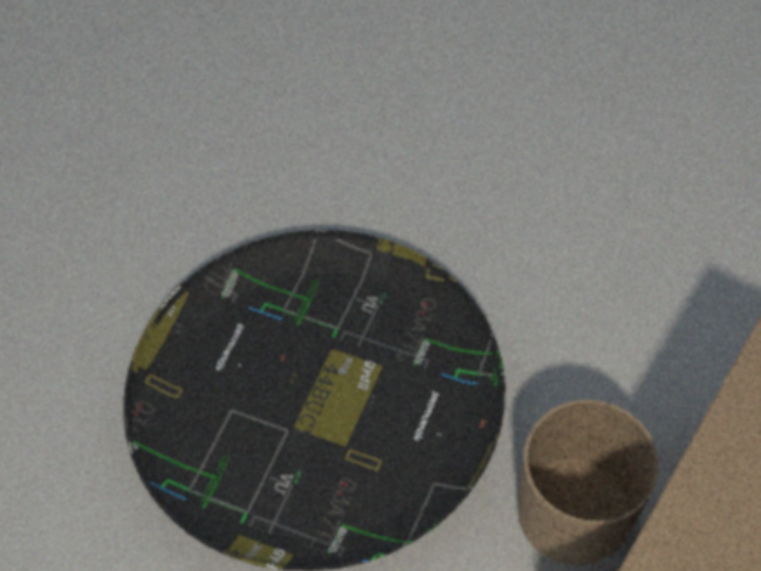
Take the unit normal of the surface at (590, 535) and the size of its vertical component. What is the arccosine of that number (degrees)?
89
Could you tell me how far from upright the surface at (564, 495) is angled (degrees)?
90
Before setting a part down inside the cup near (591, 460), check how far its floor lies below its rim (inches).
2.7
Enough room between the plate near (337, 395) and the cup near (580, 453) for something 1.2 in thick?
no
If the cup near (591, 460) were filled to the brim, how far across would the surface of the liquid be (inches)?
2.5
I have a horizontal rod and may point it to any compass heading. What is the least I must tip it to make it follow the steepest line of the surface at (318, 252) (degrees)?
29
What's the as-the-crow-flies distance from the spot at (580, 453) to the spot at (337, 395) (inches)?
5.6
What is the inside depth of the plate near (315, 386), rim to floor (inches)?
0.5
